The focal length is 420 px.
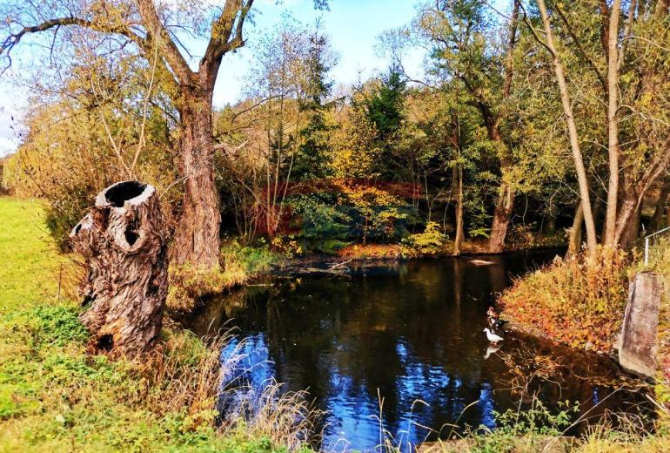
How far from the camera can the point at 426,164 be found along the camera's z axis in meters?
20.7

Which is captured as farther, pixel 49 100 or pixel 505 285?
pixel 505 285

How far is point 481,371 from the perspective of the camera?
25.9 feet

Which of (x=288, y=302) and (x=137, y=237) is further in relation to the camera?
(x=288, y=302)

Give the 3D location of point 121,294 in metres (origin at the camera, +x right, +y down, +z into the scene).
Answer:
(-2.86, 0.91, 5.57)

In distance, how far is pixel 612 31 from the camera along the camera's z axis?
31.7 feet

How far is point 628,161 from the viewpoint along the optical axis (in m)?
10.8

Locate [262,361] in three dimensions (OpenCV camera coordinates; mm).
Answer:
(-1443, 2671, 8273)

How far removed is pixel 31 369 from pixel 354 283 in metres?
11.5

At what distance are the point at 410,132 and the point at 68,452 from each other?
18.5 meters

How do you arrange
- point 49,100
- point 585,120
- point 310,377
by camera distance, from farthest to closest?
1. point 585,120
2. point 49,100
3. point 310,377

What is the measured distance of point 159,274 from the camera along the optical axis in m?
5.88

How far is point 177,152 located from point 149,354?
947 cm

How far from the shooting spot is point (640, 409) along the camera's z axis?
6414 millimetres

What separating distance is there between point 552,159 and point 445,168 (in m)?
8.66

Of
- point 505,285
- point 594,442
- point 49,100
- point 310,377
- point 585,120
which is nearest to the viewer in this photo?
point 594,442

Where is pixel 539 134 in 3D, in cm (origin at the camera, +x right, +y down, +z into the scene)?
(687, -309, 1402)

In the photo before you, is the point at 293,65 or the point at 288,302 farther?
the point at 293,65

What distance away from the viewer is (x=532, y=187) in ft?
55.5

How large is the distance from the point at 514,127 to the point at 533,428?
1511 cm

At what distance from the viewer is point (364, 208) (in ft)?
65.5

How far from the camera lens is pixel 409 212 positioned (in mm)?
21078

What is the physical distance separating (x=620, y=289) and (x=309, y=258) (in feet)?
40.1
